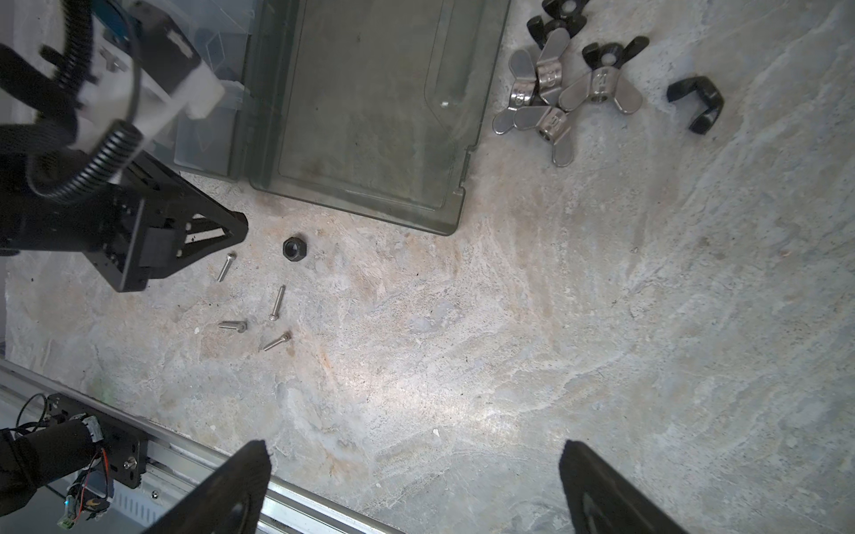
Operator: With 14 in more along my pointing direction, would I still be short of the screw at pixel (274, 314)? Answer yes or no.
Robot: no
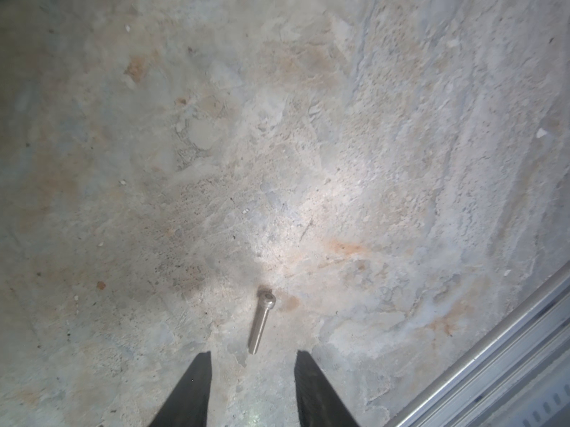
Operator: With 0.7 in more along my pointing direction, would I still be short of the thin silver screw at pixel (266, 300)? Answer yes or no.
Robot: yes
